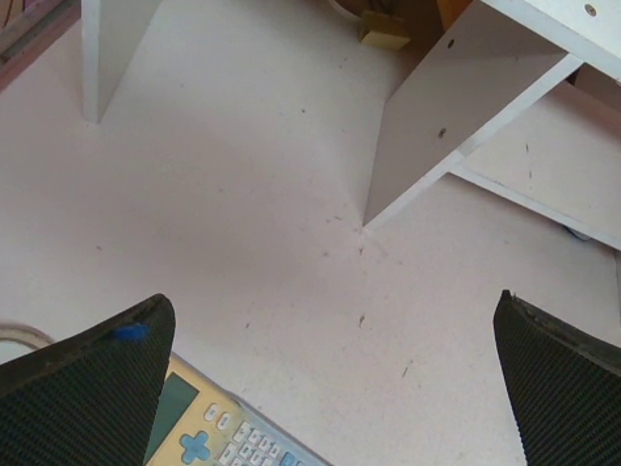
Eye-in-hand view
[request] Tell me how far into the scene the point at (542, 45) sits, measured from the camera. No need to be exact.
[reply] 289 mm.
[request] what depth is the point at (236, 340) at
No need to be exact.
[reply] 384 mm.
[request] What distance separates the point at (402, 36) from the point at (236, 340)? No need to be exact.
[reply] 367 mm.
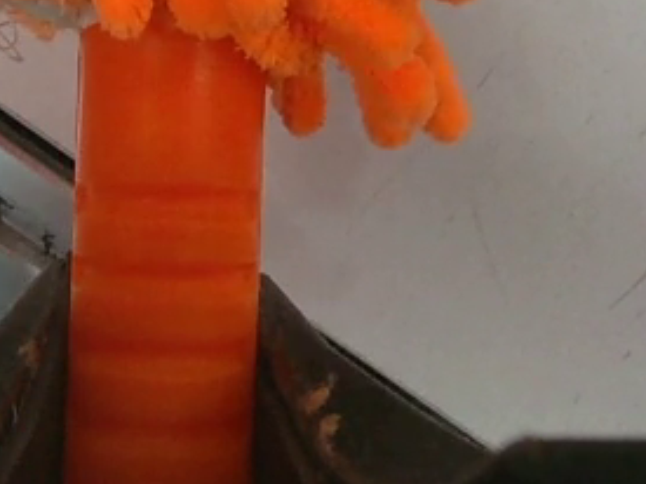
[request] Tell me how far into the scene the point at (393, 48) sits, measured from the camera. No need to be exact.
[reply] 112 mm.
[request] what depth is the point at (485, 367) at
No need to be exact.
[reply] 225 mm.
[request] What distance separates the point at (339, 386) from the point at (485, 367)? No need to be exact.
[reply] 132 mm.
